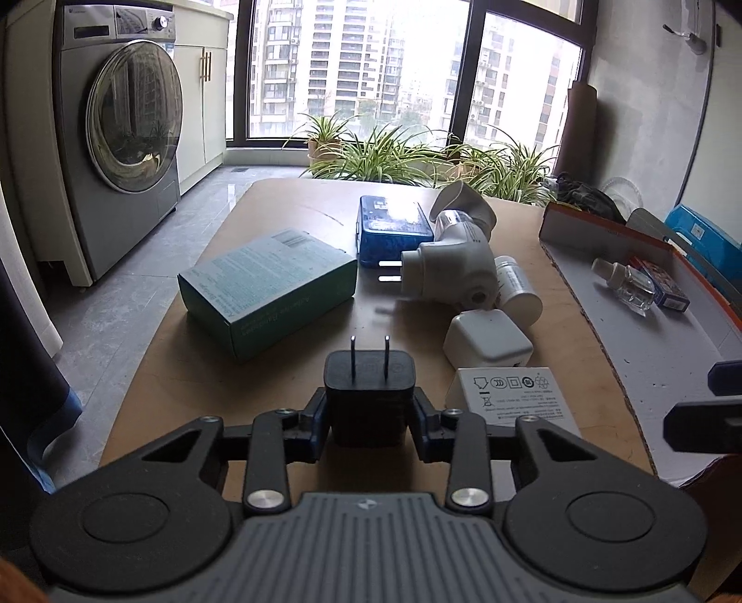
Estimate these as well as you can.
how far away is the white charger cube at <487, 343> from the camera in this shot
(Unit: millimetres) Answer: The white charger cube at <487, 343> sits 181 millimetres from the camera.
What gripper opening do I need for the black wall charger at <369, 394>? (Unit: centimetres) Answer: The width across the black wall charger at <369, 394> works out to 3.2 centimetres.
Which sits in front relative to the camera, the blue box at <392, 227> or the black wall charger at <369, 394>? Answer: For the blue box at <392, 227> versus the black wall charger at <369, 394>, closer to the camera is the black wall charger.
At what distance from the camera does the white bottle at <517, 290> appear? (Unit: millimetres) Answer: The range from the camera to the white bottle at <517, 290> is 223 millimetres.
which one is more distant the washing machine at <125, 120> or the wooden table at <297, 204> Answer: Seen from the camera, of the washing machine at <125, 120> and the wooden table at <297, 204> the further one is the washing machine.
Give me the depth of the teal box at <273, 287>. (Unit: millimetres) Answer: The teal box at <273, 287> is at a depth of 193 millimetres.
